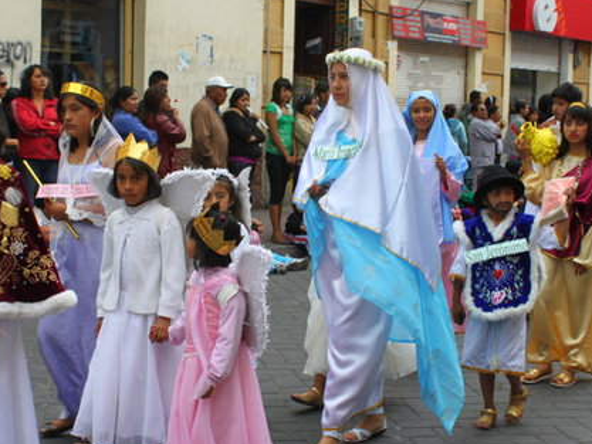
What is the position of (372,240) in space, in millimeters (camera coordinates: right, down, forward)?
(389, 94, 5314)

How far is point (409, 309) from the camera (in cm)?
520

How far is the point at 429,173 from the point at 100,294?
2534mm

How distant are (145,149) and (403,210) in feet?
4.39

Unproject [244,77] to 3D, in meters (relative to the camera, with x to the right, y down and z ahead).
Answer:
(-0.77, -2.18, 15.72)

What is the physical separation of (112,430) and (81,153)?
1541 mm

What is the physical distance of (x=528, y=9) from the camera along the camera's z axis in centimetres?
2144

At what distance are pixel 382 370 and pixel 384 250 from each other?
99cm

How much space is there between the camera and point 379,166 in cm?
539

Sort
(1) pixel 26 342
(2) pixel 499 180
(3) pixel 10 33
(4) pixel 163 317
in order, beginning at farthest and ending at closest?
1. (3) pixel 10 33
2. (1) pixel 26 342
3. (2) pixel 499 180
4. (4) pixel 163 317

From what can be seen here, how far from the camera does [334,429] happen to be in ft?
17.0

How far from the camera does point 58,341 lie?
210 inches

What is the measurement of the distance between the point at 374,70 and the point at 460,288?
1.44 metres

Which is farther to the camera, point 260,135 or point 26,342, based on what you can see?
point 260,135

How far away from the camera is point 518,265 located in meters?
6.01

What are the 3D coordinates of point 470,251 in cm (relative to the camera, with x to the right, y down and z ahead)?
(100, 17, 604)

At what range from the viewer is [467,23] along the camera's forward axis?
66.5 ft

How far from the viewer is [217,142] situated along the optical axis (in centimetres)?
1227

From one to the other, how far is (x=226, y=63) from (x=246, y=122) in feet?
9.75

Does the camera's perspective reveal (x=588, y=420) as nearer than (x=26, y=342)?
Yes

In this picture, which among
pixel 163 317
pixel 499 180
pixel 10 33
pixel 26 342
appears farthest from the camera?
pixel 10 33

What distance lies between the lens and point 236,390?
4.55m

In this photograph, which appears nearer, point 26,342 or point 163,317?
point 163,317
